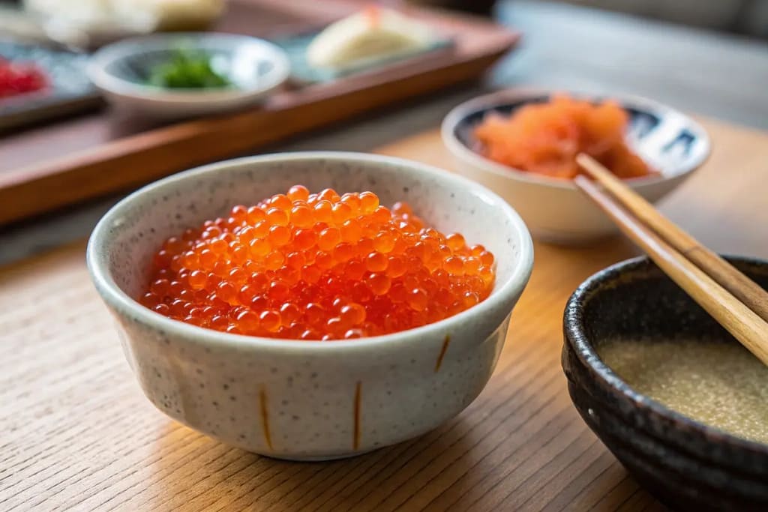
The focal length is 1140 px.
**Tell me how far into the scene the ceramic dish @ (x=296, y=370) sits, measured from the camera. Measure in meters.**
0.269 meters

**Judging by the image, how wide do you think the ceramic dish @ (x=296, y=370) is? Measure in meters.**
0.100 meters

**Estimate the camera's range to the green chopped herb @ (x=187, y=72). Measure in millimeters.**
568 millimeters

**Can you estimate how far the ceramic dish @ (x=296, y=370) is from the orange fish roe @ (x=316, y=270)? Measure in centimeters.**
3.9 centimeters

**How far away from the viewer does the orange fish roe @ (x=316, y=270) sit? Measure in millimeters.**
300 millimeters

